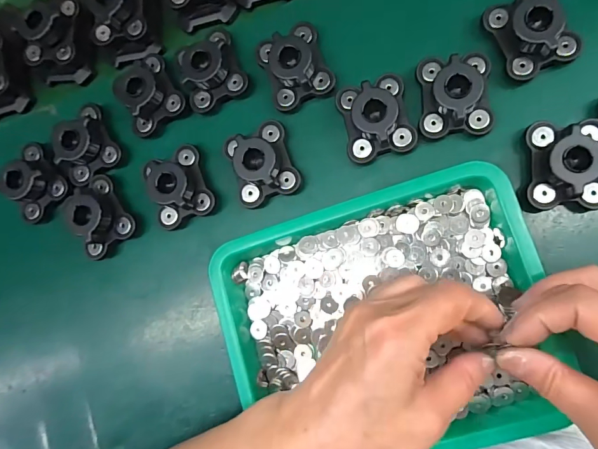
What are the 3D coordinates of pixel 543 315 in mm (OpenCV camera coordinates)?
(122, 45, 178)

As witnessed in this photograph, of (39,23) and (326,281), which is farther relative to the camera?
(39,23)

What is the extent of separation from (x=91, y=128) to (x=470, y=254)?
12.35 inches

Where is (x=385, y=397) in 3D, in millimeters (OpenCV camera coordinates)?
(39, 78, 168)

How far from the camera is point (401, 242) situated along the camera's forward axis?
265 millimetres

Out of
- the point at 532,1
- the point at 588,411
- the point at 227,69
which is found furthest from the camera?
the point at 227,69

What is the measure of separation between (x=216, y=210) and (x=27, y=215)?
0.549 feet

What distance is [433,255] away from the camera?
0.261m

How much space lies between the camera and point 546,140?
0.799 feet

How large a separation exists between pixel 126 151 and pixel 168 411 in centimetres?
21.4

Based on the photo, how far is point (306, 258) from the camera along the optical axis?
0.925 ft

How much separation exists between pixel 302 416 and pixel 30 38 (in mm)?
369

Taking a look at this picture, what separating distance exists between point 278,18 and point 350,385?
28.5cm

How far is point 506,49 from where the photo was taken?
0.254 metres

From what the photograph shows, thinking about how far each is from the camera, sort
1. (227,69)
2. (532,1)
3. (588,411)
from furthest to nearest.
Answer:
(227,69)
(532,1)
(588,411)

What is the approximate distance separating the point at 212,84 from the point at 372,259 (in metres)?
0.183

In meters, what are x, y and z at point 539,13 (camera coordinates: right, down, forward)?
(0.159, -0.139, 0.237)

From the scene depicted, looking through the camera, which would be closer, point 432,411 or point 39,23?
point 432,411

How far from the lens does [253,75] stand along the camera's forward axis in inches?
12.14

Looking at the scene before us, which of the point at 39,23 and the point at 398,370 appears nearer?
the point at 398,370

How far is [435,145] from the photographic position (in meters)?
0.274

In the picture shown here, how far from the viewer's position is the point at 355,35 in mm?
302

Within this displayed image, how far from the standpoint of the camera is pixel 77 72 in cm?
35.9
